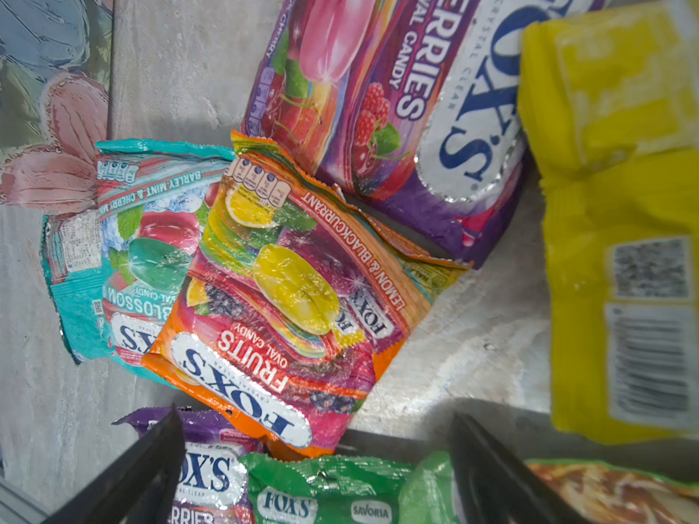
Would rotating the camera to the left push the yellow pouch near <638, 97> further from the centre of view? Yes.
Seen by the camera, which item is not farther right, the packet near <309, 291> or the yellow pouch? The packet.
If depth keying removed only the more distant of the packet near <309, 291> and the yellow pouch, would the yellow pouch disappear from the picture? No.
